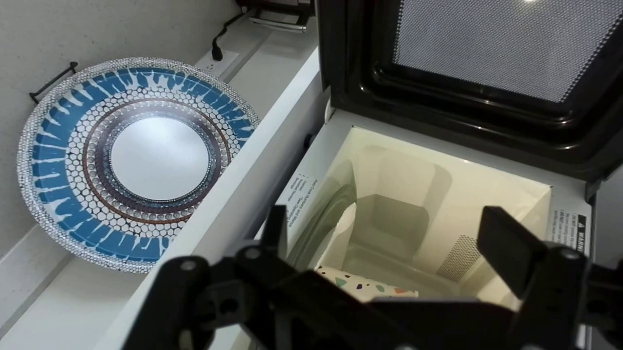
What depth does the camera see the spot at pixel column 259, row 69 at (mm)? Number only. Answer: 962
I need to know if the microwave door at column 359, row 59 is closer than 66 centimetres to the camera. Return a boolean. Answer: True
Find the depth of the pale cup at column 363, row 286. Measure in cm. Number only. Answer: 37.5
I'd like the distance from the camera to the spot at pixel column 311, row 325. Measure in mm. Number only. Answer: 83
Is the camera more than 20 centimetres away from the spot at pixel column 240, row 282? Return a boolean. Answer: False
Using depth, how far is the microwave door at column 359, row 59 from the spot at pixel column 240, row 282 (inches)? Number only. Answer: 10.0
